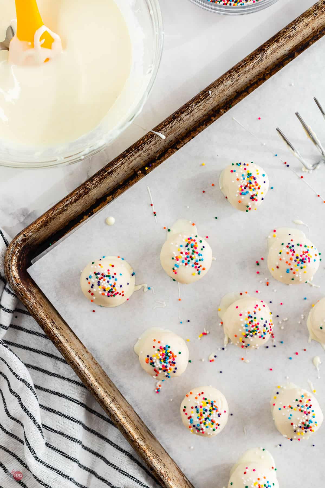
- What's the z-distance of the spot at pixel (285, 324) from the camera?
- 17.8 inches
- please estimate depth for the spot at pixel (282, 227)
- 17.8 inches
- Would you say the white chocolate truffle @ (185, 253) sits under 10 inches away from the camera? (yes/no)
- no
